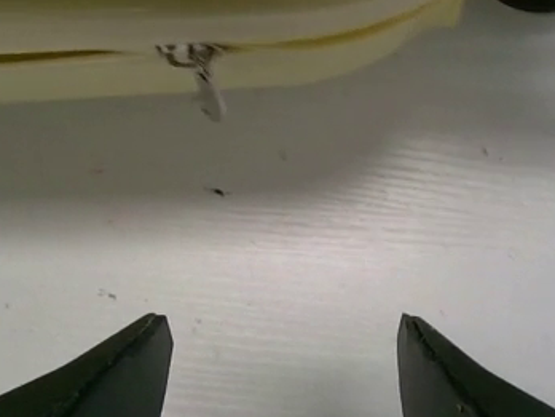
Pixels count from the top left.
Along the viewing direction, how far away is the surface at (101, 317)?
1: 0.450 meters
2: 0.147 meters
3: 0.257 meters
Answer: 3: 0.257 meters
Estimate how far from the lens the surface at (448, 246) is.
1: 0.497 meters
2: 1.003 meters
3: 0.246 meters
Answer: 3: 0.246 meters
Please report the distance between the lens and the surface at (442, 277).
1: 1.007 meters
2: 0.245 meters
3: 0.497 meters
Answer: 2: 0.245 meters
How far back from the lens is the surface at (75, 106)?
1: 0.268 meters
2: 0.137 meters
Answer: 1: 0.268 meters
How far is the surface at (104, 237) from me, looking through this camera?
1: 0.664 meters
2: 0.163 meters
3: 0.416 meters
4: 0.261 meters
Answer: 4: 0.261 meters
Find the distance between the surface at (152, 259) and the camera.
1: 0.035 meters
2: 0.069 meters
3: 0.258 meters
4: 0.133 meters
Answer: 3: 0.258 meters
